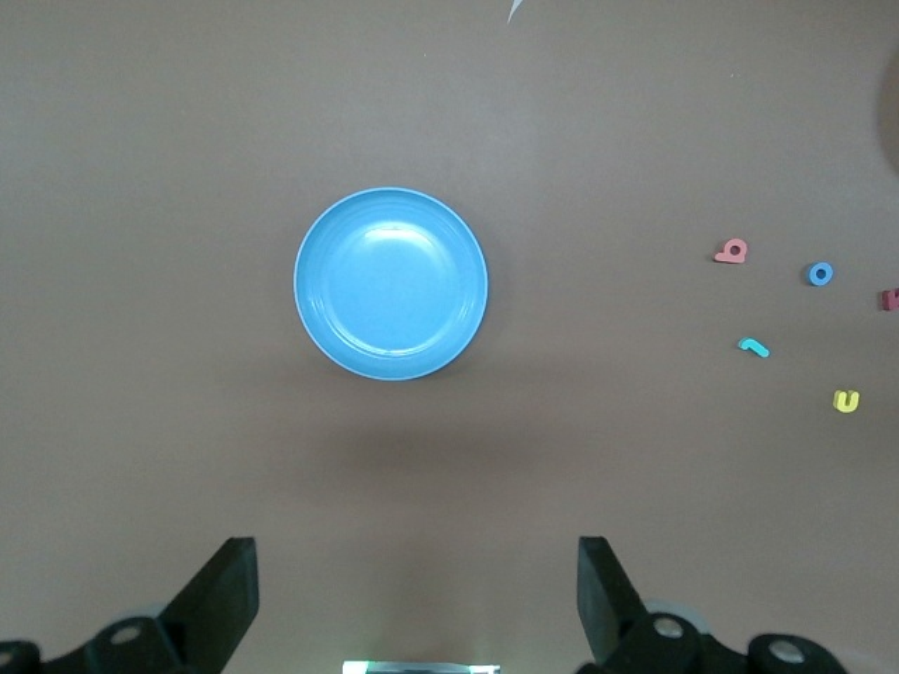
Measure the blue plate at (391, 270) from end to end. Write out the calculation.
Real span ≈ 19.6 cm
Edge pixels: (390, 188), (390, 379)
Span in the image = 379 - 188 = 191 px
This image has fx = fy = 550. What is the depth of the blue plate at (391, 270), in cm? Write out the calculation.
Depth = focal length · real span / span in the image = 550 · 19.6 / 191 = 56.4 cm
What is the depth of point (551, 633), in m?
0.67
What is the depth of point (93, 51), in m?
0.53
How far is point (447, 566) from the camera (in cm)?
64.6
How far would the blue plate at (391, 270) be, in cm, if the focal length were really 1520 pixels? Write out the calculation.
Depth = focal length · real span / span in the image = 1520 · 19.6 / 191 = 156.0 cm
